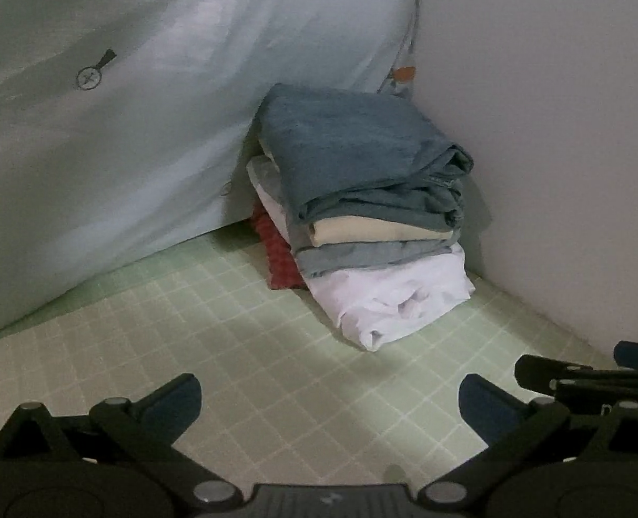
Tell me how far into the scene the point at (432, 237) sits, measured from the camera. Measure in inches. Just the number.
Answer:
18.7
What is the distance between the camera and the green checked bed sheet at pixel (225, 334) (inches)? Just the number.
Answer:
17.1
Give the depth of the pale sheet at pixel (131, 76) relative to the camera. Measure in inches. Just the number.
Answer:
13.4
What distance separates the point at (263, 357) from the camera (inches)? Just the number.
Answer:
16.1
